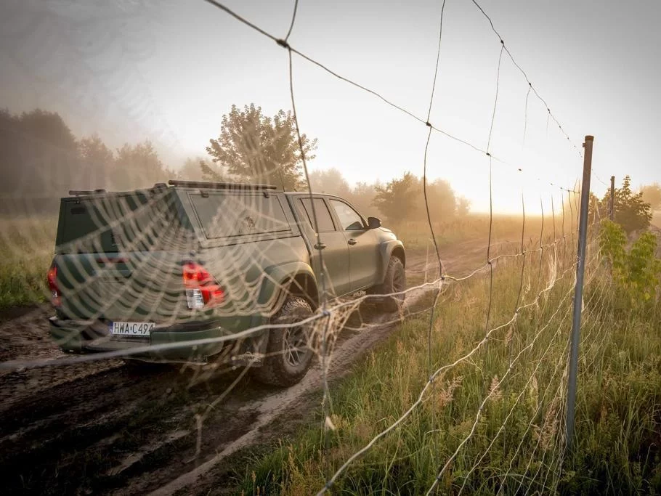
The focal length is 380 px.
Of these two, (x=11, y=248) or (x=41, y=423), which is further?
(x=11, y=248)

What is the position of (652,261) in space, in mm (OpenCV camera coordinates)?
(4103, 176, 4801)

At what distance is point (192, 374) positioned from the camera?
3877mm

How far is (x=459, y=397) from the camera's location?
278cm

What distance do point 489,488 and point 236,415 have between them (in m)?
1.97

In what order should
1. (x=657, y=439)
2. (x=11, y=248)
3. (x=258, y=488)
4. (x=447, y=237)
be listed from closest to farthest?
(x=258, y=488) → (x=657, y=439) → (x=11, y=248) → (x=447, y=237)

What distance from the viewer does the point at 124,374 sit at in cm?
387

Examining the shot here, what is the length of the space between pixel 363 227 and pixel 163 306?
309 centimetres

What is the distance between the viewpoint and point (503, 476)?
207cm

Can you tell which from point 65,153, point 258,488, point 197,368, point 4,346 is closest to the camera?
point 258,488

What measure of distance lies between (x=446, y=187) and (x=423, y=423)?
125 feet

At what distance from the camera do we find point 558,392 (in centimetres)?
268

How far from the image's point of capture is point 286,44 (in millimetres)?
1277

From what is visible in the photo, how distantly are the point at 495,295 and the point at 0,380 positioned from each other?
5903 mm

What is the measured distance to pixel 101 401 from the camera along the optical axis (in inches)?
130

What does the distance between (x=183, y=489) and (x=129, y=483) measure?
0.35m

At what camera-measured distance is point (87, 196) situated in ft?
10.5

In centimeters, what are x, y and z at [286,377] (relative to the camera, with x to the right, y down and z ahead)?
(-41, 119, 348)

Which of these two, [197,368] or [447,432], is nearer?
[447,432]

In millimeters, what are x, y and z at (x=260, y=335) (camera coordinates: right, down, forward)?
(-597, 742, 3209)

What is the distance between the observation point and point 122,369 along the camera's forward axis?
3.99 m

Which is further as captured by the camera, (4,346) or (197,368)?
(4,346)

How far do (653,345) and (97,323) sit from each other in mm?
4892
